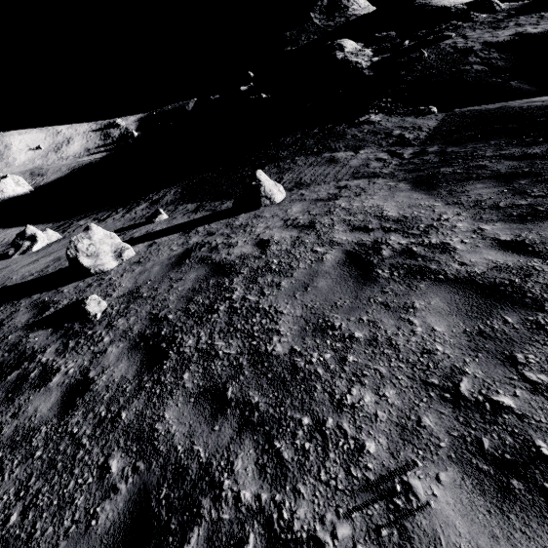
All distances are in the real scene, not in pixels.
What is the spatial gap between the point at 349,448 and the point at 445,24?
3841 centimetres

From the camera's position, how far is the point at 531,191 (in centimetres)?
539

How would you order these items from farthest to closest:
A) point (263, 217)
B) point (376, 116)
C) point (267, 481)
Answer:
point (376, 116) → point (263, 217) → point (267, 481)

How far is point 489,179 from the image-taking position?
254 inches

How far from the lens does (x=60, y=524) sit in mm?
2362

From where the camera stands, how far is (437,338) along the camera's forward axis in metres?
3.04

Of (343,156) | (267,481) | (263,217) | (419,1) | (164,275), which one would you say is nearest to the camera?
(267,481)

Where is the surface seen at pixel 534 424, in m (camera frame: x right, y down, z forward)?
(1.77, 1.03, 2.17)

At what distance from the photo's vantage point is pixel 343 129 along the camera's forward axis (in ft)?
55.1

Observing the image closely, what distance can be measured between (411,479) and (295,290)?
8.84 feet

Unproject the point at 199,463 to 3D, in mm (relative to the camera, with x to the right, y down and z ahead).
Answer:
(-621, 1572, 2514)

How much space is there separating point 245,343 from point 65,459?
2092 mm

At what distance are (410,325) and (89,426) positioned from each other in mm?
3548

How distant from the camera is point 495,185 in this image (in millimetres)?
6091

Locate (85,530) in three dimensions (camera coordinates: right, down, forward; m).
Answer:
(-1.44, 1.96, 2.27)

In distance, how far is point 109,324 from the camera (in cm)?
512

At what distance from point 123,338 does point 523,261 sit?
5.37 metres

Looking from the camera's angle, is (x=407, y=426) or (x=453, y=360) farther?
(x=453, y=360)

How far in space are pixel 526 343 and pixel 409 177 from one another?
6.56 m

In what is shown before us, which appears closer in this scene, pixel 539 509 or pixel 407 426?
pixel 539 509

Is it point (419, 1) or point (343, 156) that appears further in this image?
point (419, 1)

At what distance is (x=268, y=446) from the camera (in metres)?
2.50

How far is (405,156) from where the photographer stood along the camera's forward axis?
10.9 metres
